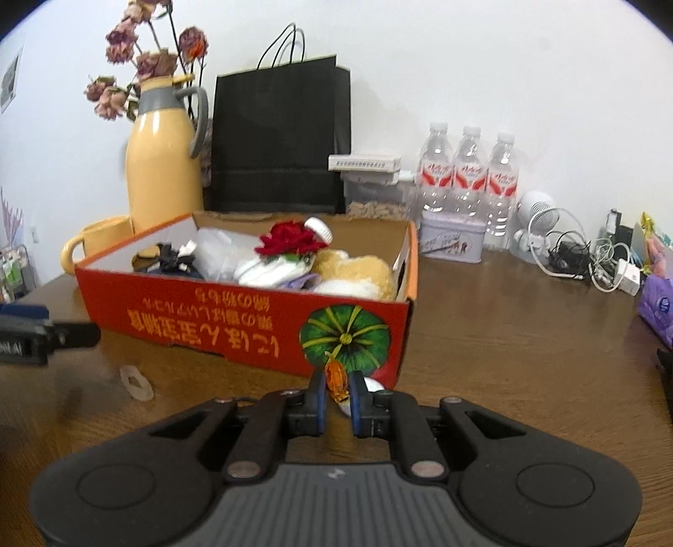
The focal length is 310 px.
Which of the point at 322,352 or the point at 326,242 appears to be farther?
the point at 326,242

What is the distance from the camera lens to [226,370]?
0.227m

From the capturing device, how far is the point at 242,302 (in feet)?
0.666

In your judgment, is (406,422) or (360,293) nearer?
(406,422)

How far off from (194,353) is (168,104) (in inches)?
16.88

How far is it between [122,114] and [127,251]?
41.0cm

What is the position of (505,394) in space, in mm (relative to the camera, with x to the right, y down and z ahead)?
(128, 70, 206)

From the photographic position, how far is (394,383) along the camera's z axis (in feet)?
0.692

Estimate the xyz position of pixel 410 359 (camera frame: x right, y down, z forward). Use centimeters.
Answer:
(6.0, 4.6, 24.9)

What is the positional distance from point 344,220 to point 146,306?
10.17 inches

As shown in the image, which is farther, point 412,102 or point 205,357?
point 412,102

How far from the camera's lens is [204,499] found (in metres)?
0.044

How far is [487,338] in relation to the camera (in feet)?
0.901

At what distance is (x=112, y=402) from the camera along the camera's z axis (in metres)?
0.182

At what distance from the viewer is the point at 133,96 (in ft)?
1.539

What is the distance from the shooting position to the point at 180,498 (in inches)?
1.68

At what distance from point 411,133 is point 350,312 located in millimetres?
490
